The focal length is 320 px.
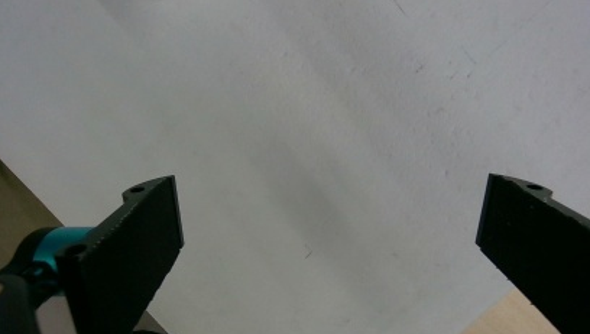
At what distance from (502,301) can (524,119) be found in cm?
11.1

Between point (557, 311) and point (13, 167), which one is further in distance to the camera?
point (13, 167)

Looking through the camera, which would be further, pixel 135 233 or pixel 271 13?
pixel 271 13

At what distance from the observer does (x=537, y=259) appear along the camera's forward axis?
0.073m

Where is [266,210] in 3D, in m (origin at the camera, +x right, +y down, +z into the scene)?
(-0.017, 0.026, 0.187)

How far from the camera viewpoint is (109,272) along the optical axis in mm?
65

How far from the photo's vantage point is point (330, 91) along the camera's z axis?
184 mm

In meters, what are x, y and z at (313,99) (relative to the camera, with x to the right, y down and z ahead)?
(0.011, -0.040, 0.184)

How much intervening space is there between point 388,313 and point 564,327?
0.136 metres

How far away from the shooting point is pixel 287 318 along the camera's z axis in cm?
19.0

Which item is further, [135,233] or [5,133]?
[5,133]

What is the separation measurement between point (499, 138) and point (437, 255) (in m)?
0.079

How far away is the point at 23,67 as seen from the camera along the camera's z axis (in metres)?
0.181

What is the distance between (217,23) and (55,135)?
116 mm

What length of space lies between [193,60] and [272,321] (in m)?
0.163

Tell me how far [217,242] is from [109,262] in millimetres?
125

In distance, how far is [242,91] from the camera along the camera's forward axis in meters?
0.183

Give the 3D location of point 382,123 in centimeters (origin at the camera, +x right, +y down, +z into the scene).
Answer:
(5.1, -2.6, 18.5)

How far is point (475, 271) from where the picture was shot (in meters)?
0.190

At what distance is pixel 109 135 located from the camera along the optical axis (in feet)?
0.603

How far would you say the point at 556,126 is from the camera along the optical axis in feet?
0.611
